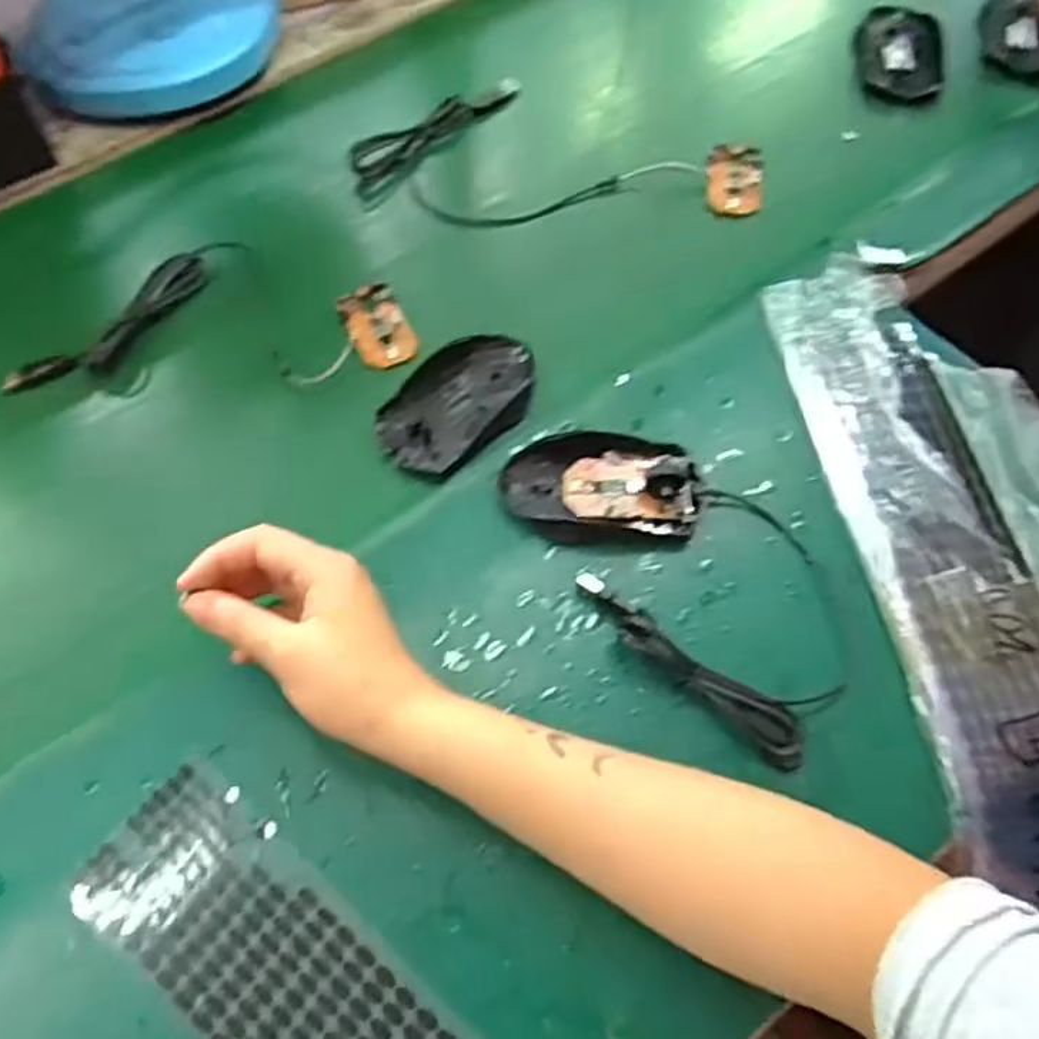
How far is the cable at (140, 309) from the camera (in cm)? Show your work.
Endpoints: (20, 393), (232, 240)
Real span: about 17.7 cm
Apparent span = sqrt((232 - 20)^2 + (393 - 240)^2) = 261 px
Focal length: about 820 px
Distance from the camera = focal length * real span / apparent span = 820 * 17.7 / 261 = 55.6 cm
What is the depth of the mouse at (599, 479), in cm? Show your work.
Endpoints: (497, 485), (700, 485)
Real span: about 11.6 cm
Apparent span = 700 - 497 = 203 px
Distance from the camera = focal length * real span / apparent span = 820 * 11.6 / 203 = 46.9 cm
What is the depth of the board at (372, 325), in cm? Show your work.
Endpoints: (357, 288), (398, 367)
Real span: about 5.9 cm
Apparent span = sqrt((398 - 357)^2 + (367 - 288)^2) = 89 px
Distance from the camera = focal length * real span / apparent span = 820 * 5.9 / 89 = 54.4 cm
